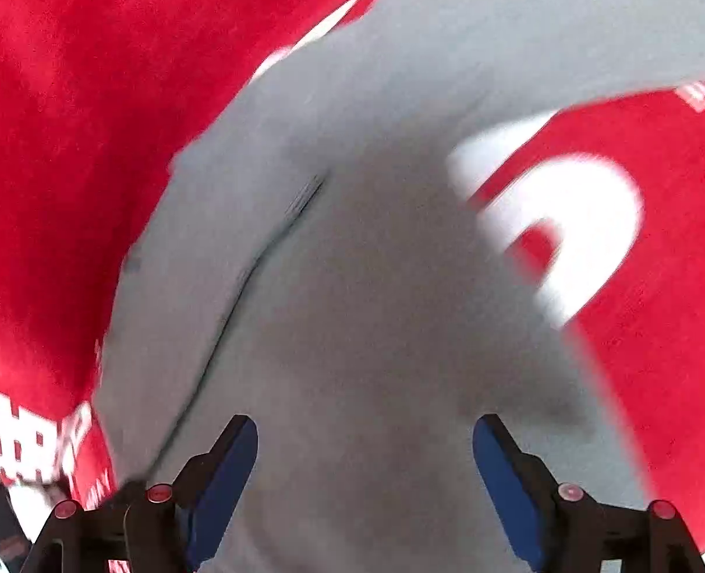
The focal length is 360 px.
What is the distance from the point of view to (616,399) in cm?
10.7

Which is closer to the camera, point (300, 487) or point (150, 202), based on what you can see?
point (300, 487)

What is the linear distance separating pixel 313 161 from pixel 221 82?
17.6 centimetres

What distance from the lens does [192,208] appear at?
28.6cm

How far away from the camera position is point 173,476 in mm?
251

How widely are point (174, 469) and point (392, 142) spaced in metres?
0.29

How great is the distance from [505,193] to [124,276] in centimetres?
38.9

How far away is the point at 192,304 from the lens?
25.8 centimetres

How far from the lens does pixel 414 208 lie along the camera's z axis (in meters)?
0.16

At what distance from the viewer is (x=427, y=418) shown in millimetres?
143

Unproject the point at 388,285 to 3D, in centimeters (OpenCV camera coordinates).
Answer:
(1.6, -0.1, 16.5)

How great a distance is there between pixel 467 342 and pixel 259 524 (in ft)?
0.56

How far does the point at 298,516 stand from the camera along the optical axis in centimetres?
16.9

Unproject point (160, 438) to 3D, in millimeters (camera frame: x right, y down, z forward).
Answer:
(-174, 131, 269)

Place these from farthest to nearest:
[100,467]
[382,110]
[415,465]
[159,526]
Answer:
1. [100,467]
2. [382,110]
3. [415,465]
4. [159,526]

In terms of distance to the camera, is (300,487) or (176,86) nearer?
(300,487)

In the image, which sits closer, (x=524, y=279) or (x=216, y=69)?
(x=524, y=279)

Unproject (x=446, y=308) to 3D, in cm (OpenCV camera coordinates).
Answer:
(3.9, 0.9, 14.8)

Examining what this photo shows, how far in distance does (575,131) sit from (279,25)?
27.8cm

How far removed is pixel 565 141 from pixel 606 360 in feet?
0.32

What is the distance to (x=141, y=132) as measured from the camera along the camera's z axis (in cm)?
26.9

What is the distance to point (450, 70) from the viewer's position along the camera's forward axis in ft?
0.54

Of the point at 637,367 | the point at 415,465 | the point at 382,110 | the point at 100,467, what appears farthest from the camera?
the point at 100,467
